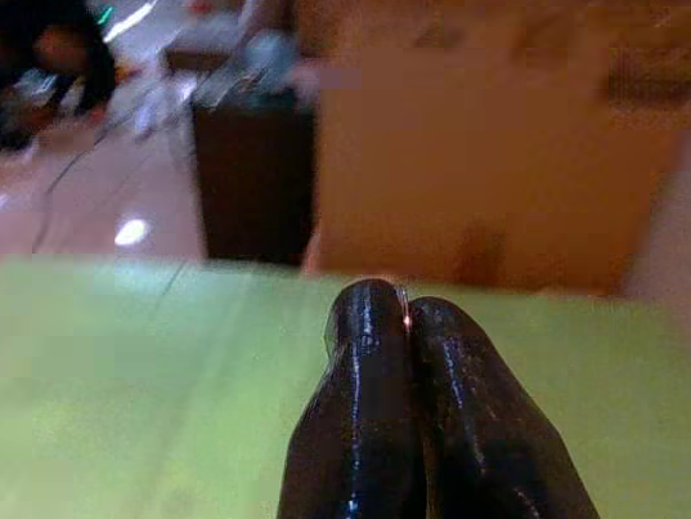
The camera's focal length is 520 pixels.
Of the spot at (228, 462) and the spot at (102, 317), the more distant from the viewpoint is the spot at (102, 317).
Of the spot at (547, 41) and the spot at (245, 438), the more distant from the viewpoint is the spot at (547, 41).
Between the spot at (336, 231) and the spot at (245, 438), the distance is 23 centimeters.
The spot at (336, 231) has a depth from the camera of 51 centimeters.
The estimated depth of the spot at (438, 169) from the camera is 46 centimeters.
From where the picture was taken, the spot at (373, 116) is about 44 centimeters away.
